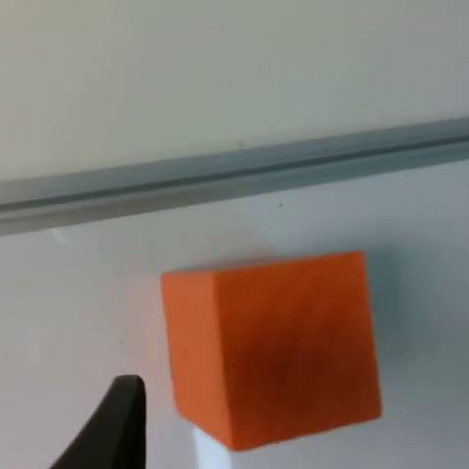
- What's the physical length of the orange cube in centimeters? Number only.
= 7.1
